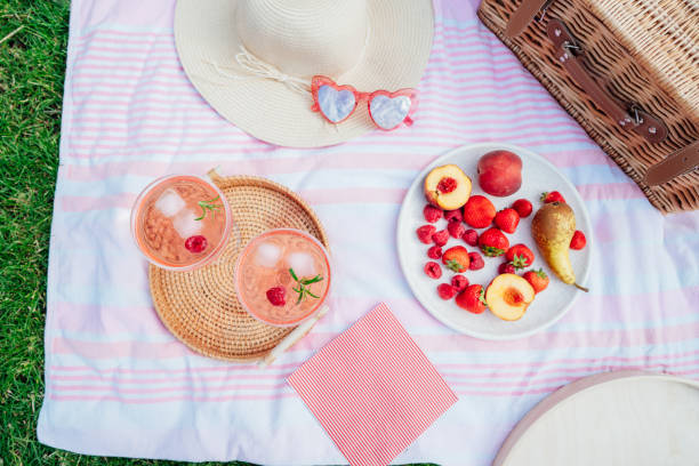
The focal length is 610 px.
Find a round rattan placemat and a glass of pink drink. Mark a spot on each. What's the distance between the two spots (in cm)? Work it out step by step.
Round rattan placemat: at (214, 281), depth ≈ 75.2 cm
Glass of pink drink: at (181, 222), depth ≈ 70.4 cm
Gap across the image ≈ 7.8 cm
Depth gap = 75.2 − 70.4 = 4.8 cm
Distance = √(gap across the image² + depth gap²) = √(7.8² + 4.8²) = 9.2 cm
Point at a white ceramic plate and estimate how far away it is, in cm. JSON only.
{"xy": [530, 191], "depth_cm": 78.4}
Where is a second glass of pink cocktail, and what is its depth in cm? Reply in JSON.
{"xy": [282, 276], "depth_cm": 70.5}
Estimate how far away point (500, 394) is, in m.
0.778
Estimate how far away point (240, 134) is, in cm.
80.2
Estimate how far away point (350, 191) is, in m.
0.798
